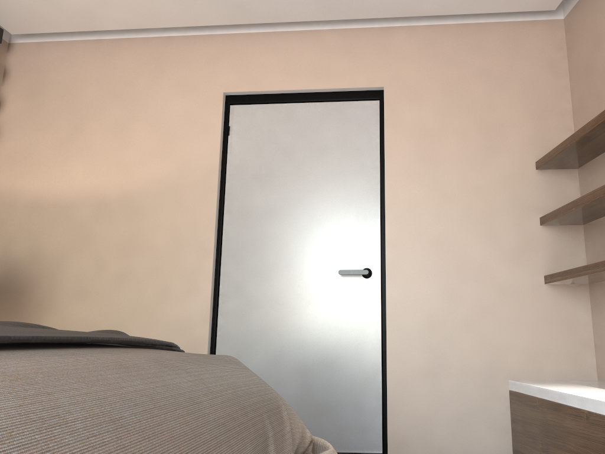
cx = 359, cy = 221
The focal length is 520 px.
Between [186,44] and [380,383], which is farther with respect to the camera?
[186,44]

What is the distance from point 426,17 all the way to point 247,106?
1251 mm

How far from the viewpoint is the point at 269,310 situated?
2977mm

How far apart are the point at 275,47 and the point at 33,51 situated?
1.61 meters

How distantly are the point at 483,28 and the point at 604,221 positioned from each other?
1.39 m

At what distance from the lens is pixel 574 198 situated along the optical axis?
115 inches

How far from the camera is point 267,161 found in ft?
10.4

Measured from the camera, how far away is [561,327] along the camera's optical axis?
278 cm

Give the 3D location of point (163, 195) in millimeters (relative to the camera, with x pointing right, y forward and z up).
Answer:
(-1179, 3121, 159)

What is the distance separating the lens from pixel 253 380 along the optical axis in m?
1.17

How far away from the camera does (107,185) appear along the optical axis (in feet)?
10.4

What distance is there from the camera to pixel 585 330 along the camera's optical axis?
109 inches

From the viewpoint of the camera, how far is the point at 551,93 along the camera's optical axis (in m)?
3.07

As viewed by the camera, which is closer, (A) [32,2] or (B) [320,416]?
(B) [320,416]

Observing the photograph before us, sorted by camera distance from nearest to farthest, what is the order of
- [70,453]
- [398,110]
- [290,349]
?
[70,453] < [290,349] < [398,110]

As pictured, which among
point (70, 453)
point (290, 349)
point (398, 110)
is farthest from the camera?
point (398, 110)

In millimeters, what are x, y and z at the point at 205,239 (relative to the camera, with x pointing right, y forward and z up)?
(-900, 3040, -105)

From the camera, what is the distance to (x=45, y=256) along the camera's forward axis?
3.09 metres

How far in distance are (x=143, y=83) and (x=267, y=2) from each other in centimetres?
96

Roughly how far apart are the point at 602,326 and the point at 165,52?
304 cm

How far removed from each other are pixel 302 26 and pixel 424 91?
2.92 feet

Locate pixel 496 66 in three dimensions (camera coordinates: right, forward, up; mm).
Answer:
(826, 3132, 935)
